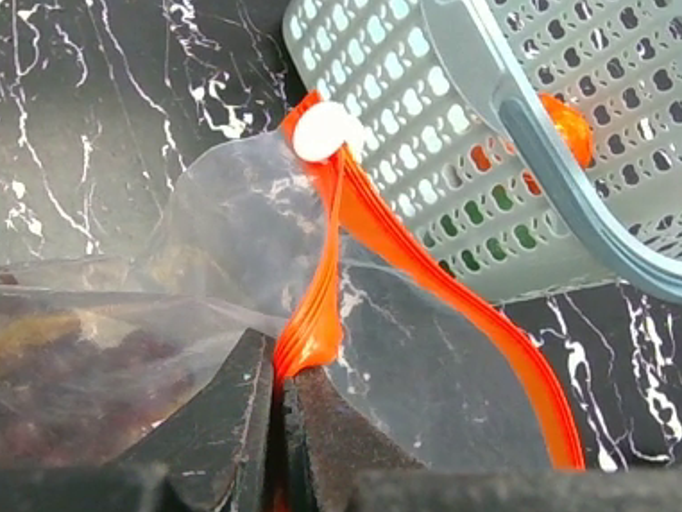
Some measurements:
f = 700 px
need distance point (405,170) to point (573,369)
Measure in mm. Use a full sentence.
The distance separating point (405,170) and point (573,369) is roughly 205 millimeters.
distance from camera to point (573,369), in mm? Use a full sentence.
From where the picture was taken, point (573,369) is about 507 millimeters away.
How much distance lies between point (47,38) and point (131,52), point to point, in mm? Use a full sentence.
The 3D distance between point (47,38) and point (131,52) comes to 48 millimeters.
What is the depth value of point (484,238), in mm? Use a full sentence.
The distance between the camera and point (484,238) comes out to 381 millimeters.
